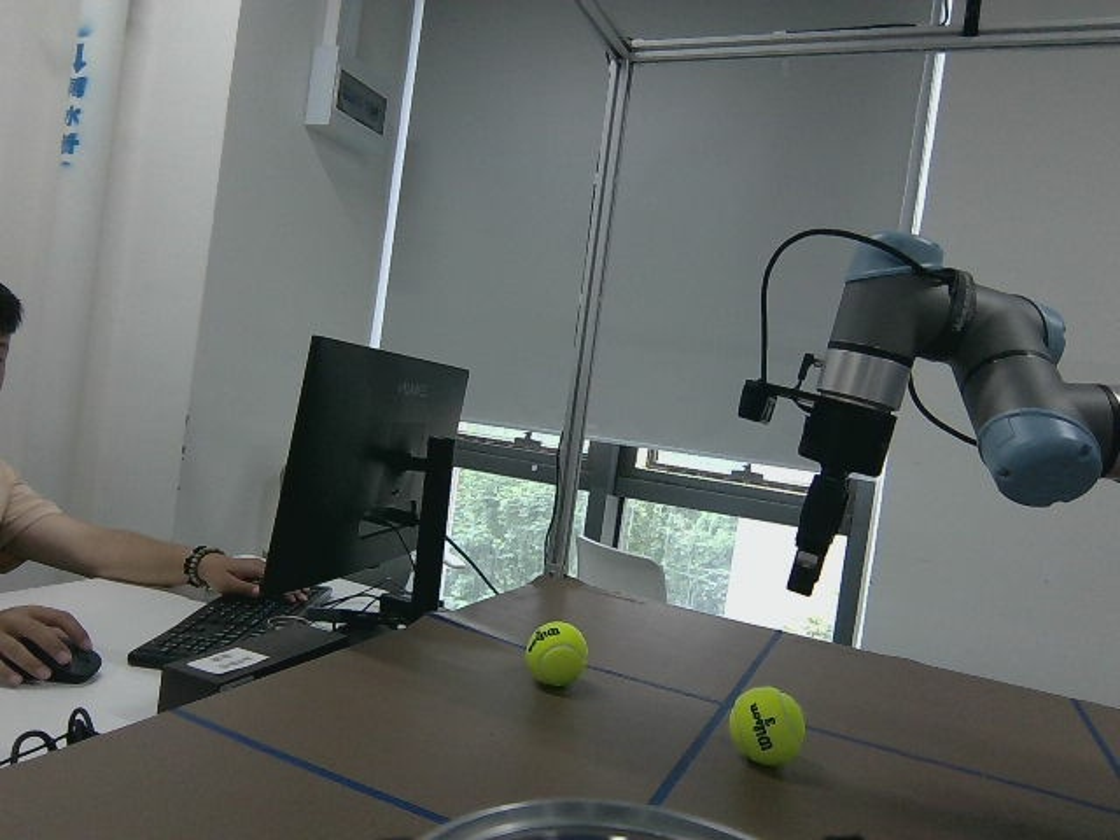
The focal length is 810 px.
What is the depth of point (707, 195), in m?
2.491
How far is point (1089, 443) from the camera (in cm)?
60.8
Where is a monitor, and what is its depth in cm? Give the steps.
Location: (357, 464)
Edges: (353, 573), (384, 351)
Apparent span = sqrt((384 - 353)^2 + (573 - 351)^2) = 224 px
Actual span: about 31.3 cm
Depth = focal length * actual span / apparent span = 810 * 31.3 / 224 = 113.2 cm
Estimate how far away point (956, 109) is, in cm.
223.4
